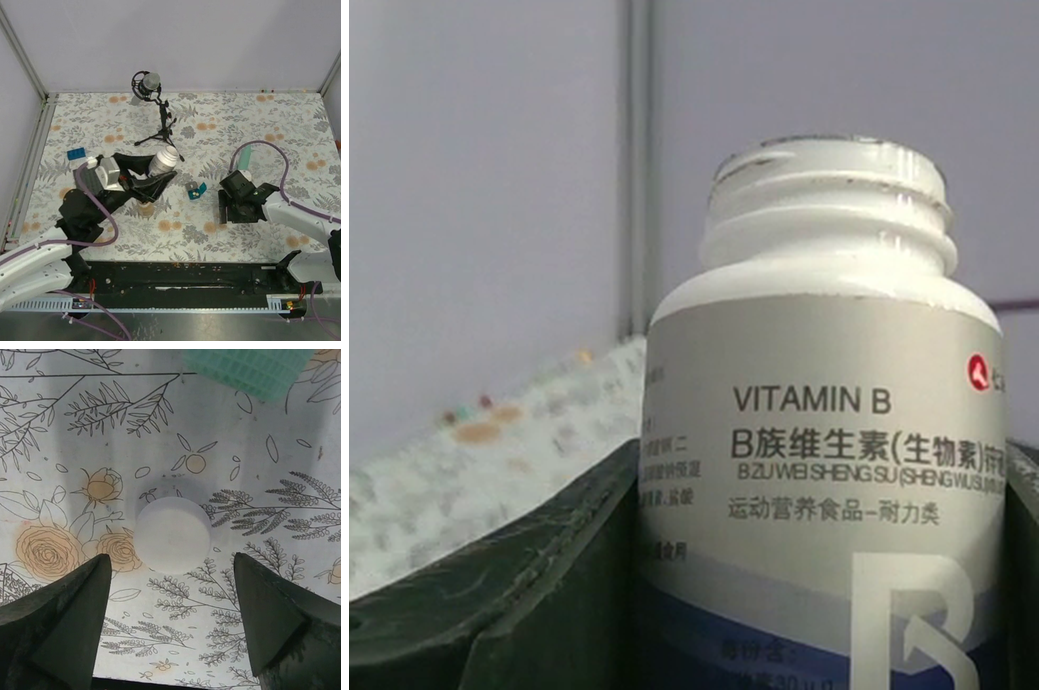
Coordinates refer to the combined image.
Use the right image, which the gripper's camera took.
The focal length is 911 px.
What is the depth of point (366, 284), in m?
0.736
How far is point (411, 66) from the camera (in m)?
0.718
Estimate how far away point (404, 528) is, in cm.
68.1
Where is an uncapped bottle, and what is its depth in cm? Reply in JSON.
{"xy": [820, 530], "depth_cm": 10.1}
